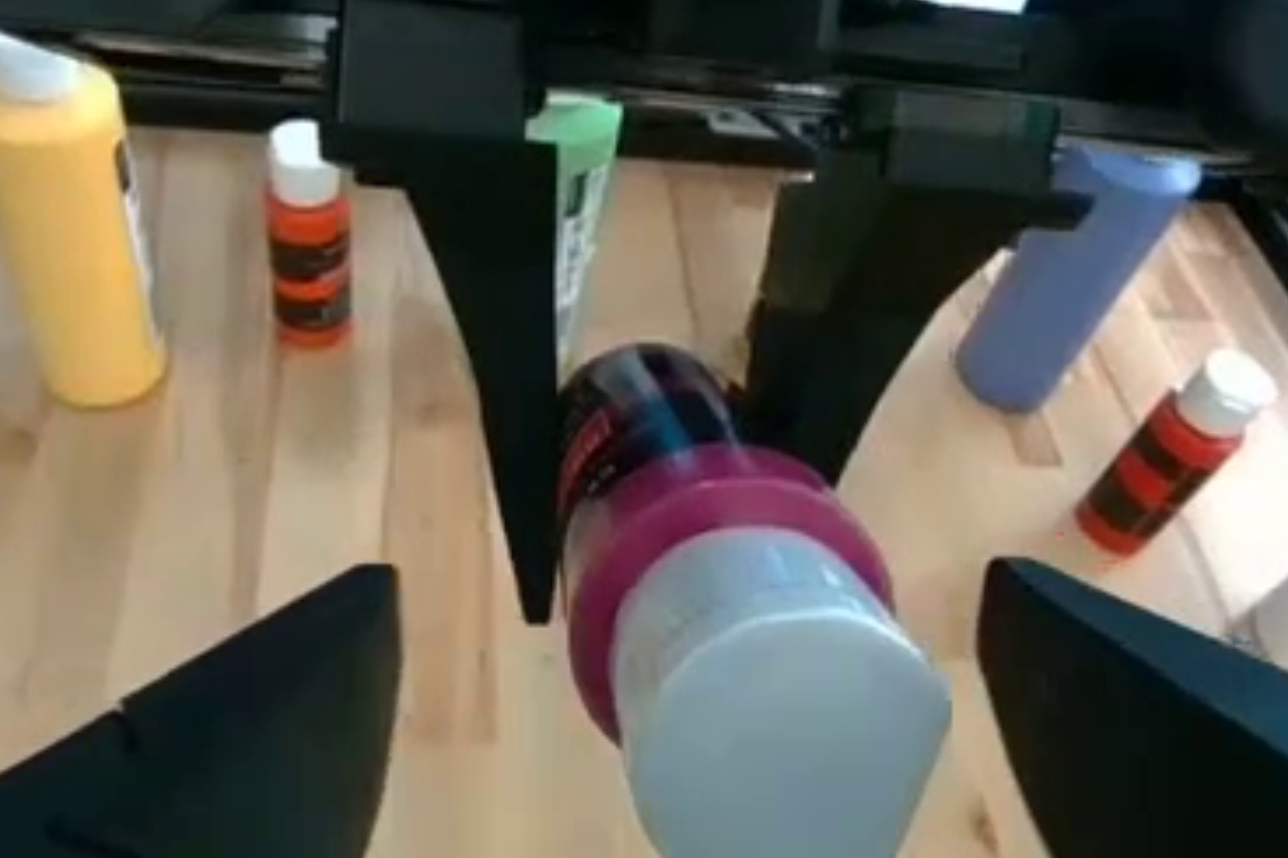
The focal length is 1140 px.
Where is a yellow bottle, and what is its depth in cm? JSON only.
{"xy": [36, 99], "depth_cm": 35.9}
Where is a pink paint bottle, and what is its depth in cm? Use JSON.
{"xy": [761, 684], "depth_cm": 8.9}
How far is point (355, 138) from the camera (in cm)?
13.6
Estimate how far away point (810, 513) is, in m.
0.11
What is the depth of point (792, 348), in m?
0.17
